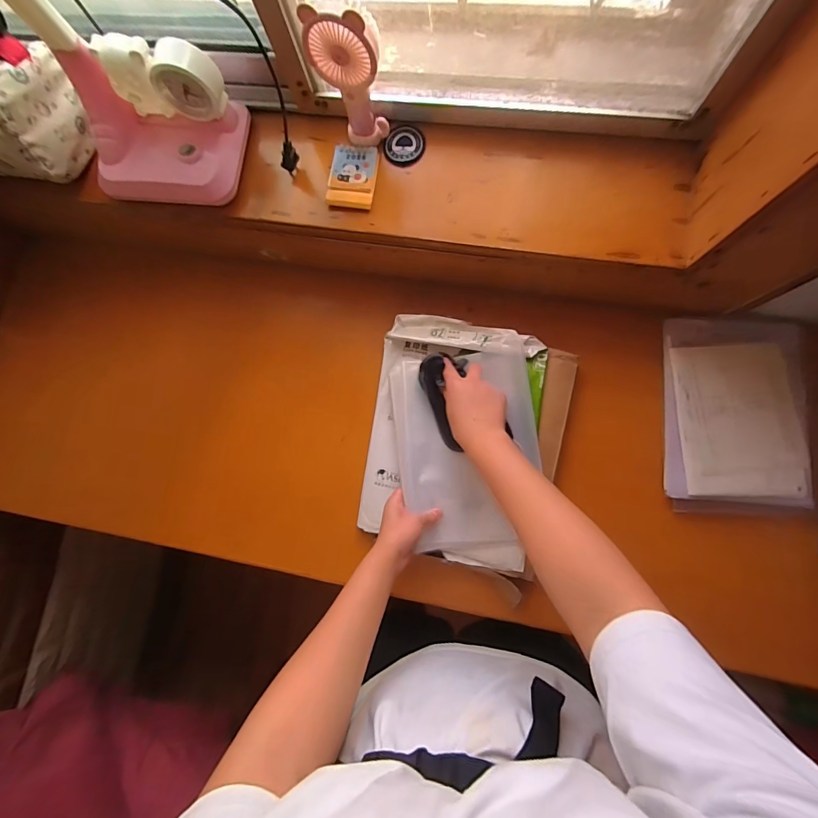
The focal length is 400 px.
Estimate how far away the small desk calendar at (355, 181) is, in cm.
56.3
